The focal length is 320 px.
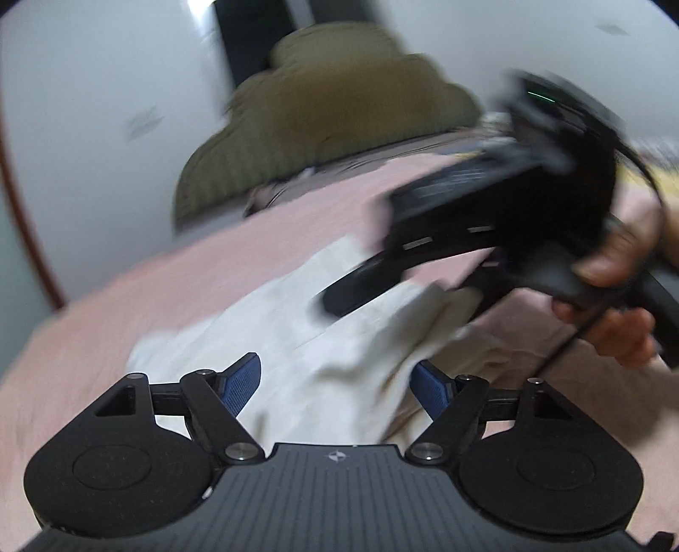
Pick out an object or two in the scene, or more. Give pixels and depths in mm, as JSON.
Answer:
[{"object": "pink bed", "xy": [127, 306], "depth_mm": 450}]

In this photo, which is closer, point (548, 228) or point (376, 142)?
point (548, 228)

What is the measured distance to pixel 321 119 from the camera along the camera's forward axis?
4.647ft

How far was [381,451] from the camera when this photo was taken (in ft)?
0.20

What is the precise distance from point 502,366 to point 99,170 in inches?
63.24

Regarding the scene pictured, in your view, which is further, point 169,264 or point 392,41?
point 392,41

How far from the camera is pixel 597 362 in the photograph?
14.9 cm

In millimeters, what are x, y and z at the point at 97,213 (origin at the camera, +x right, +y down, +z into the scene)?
(-1106, -337, 1142)

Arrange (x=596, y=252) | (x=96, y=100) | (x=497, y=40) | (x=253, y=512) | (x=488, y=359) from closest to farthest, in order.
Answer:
1. (x=253, y=512)
2. (x=596, y=252)
3. (x=488, y=359)
4. (x=96, y=100)
5. (x=497, y=40)

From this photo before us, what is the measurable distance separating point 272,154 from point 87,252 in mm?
1029

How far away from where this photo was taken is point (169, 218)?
131.0 cm

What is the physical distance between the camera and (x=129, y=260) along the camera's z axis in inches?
50.63

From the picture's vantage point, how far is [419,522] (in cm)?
4.1

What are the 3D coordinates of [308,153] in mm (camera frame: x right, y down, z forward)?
(-129, -653, 1456)

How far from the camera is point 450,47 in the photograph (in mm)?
1509

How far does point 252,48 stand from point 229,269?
144.6 cm

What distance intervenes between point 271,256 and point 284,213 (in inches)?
9.68

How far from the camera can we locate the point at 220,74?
47.47 inches
